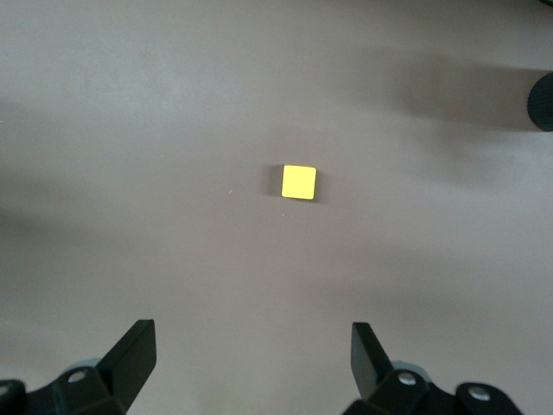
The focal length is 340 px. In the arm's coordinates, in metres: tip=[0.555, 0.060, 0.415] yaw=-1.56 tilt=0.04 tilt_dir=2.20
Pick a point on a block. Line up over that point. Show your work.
Block: at (300, 181)
Where the gripper would land: (277, 209)
Offset right in the image ≈ 0.038 m
Offset up in the image ≈ 0.052 m
Image right, in the arm's axes = (cos(yaw), sin(yaw)) = (cos(-1.56), sin(-1.56)) = (0.011, -1.000)
Image up, in the arm's axes = (-sin(yaw), cos(yaw)) = (1.000, 0.011)
Move = offset right × image right + offset up × image up = 0.038 × (0.011, -1.000) + 0.052 × (1.000, 0.011) = (0.052, -0.037) m
Target = tip + move = (0.555, 0.060) + (0.052, -0.037) = (0.607, 0.023) m
Length of the move = √(0.052² + (-0.037)²) = 0.064 m
Lined up to begin with (within 0.02 m)? 0.064 ≥ 0.02, so no
